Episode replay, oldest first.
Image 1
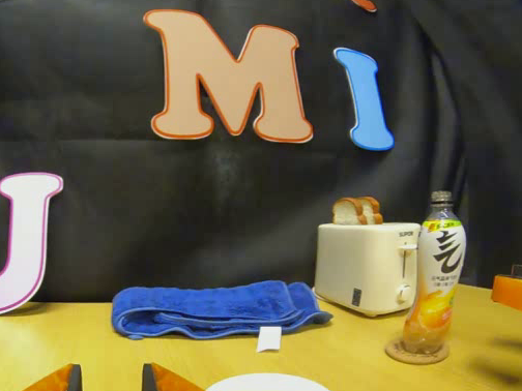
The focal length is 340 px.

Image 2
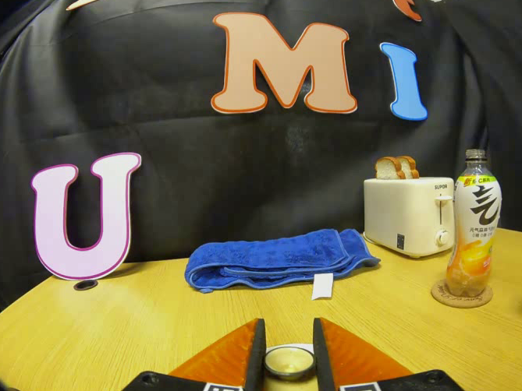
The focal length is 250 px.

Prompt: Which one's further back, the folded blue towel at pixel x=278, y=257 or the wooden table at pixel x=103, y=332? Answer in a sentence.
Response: It would be the folded blue towel.

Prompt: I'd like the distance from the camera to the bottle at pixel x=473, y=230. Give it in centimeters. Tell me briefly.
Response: Approximately 20.6 cm.

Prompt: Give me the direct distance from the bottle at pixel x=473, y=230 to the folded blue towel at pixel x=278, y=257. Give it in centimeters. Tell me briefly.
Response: Best guess: 32.2 cm.

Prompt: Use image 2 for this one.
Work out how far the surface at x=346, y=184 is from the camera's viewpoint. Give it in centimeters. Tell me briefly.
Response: Around 62.8 cm.

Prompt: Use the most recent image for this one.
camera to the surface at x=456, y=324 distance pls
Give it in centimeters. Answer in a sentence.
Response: I'd say 17.8 cm.

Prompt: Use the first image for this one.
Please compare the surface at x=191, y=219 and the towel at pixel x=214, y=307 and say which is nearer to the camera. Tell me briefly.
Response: Closer: the towel at pixel x=214, y=307

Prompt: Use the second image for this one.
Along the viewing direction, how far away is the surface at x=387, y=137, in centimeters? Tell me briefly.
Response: About 64.7 cm.

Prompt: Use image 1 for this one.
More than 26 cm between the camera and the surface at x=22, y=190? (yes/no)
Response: yes

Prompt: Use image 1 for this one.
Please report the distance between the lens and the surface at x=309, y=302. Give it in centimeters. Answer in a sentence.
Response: I'd say 56.1 cm.

